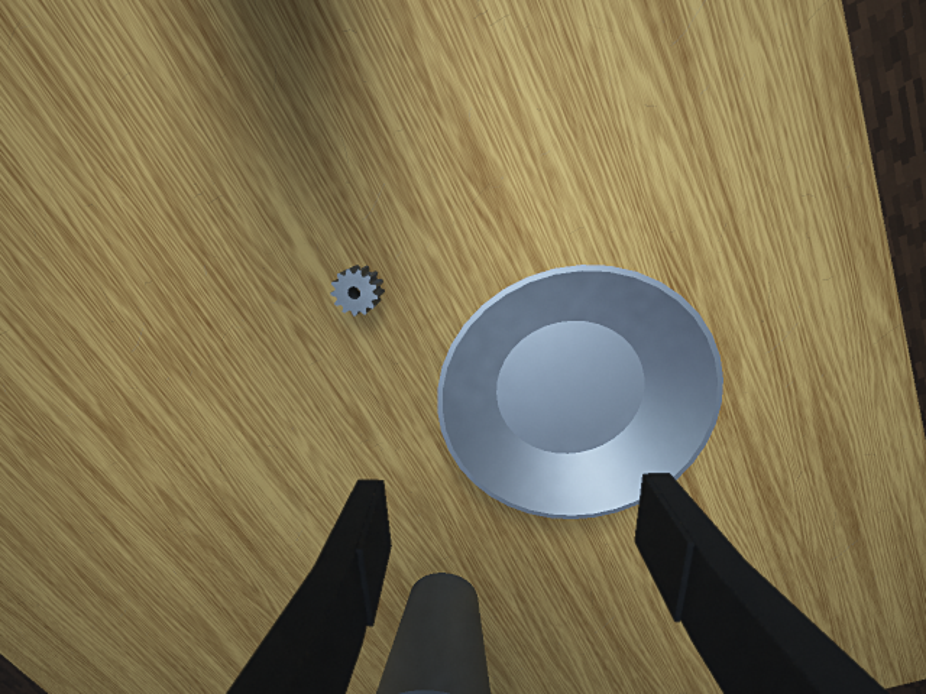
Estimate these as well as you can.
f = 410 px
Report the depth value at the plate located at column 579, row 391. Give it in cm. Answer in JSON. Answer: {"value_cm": 25}
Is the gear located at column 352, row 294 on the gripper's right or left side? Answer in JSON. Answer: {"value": "left"}
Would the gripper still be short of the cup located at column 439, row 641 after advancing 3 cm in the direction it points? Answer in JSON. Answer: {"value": true}
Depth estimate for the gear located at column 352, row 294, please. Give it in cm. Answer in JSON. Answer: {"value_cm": 23}
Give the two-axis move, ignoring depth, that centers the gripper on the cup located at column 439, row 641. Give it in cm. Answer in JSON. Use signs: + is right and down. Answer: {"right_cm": -3, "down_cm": 17}
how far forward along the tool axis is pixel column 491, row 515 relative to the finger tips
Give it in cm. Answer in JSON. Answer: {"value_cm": 14}
